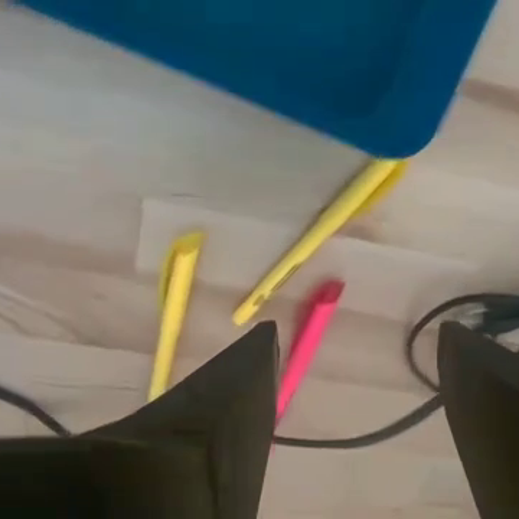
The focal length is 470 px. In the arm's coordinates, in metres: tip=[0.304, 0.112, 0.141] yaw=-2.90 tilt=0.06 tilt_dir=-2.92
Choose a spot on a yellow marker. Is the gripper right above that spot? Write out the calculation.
Yellow marker: pixel (322, 237)
Where the gripper would land: (319, 198)
Error right in the picture ≈ 0.001 m
Error up in the picture ≈ -0.019 m
Picture right, in the arm's axes = (cos(yaw), sin(yaw)) = (cos(-2.90), sin(-2.90)) = (-0.971, -0.239)
Picture up, in the arm's axes = (-sin(yaw), cos(yaw)) = (0.239, -0.971)
Move = error right * picture right + error up * picture up = 0.001 * (-0.971, -0.239) + (-0.019) * (0.239, -0.971) = (-0.006, 0.018) m
New position = tip + move = (0.304, 0.112) + (-0.006, 0.018) = (0.298, 0.130) m
Length of the move = sqrt((-0.006)^2 + 0.018^2) = 0.019 m
Lined up (within 0.02 m)? 0.019 < 0.02, so yes
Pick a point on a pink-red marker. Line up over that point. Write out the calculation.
Pink-red marker: pixel (299, 343)
Where the gripper would land: (319, 198)
Error right in the picture ≈ -0.013 m
Error up in the picture ≈ -0.082 m
Picture right, in the arm's axes = (cos(yaw), sin(yaw)) = (cos(-2.90), sin(-2.90)) = (-0.971, -0.239)
Picture up, in the arm's axes = (-sin(yaw), cos(yaw)) = (0.239, -0.971)
Move = error right * picture right + error up * picture up = -0.013 * (-0.971, -0.239) + (-0.082) * (0.239, -0.971) = (-0.007, 0.083) m
New position = tip + move = (0.304, 0.112) + (-0.007, 0.083) = (0.297, 0.195) m
Length of the move = sqrt((-0.007)^2 + 0.083^2) = 0.083 m
Lined up before moving (within 0.02 m)? 0.083 >= 0.02, so no
